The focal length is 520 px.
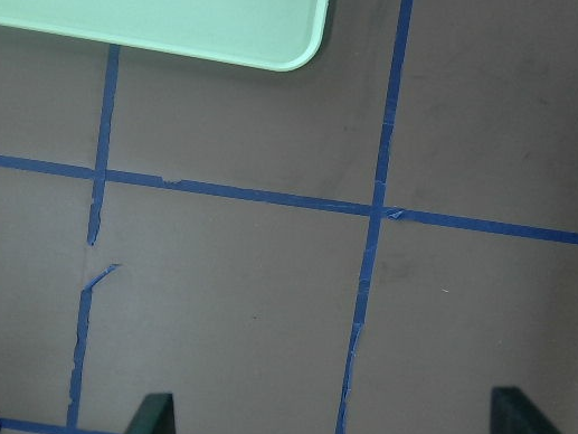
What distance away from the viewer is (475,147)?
451 millimetres

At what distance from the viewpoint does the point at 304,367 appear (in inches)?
18.41

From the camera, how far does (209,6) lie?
439mm

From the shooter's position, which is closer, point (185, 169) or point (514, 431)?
point (514, 431)

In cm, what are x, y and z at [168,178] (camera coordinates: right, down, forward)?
(-10.5, -3.4, 45.3)

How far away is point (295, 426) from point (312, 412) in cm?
2.0

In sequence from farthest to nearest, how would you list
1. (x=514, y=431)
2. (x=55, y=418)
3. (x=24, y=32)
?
(x=55, y=418) → (x=24, y=32) → (x=514, y=431)

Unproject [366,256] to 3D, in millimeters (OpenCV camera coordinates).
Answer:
(68, 35, 459)

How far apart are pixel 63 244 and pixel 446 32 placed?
38.0cm

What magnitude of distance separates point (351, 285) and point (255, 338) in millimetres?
98

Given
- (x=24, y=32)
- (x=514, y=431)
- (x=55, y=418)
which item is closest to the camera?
(x=514, y=431)

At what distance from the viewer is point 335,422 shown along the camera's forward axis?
1.549 ft

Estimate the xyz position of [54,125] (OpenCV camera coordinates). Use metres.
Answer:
(-0.203, -0.079, 0.449)

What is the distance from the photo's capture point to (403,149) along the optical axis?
45.1 centimetres

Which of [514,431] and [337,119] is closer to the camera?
[514,431]

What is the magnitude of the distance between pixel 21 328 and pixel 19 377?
4.6cm

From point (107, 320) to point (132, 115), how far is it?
7.18 inches

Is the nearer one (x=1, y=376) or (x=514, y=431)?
(x=514, y=431)

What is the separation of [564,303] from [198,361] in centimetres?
33.1

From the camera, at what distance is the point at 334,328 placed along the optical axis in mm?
465

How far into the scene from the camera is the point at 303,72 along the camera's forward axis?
0.446 metres

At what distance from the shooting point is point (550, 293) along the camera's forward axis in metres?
0.462

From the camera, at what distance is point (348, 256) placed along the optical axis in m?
0.459
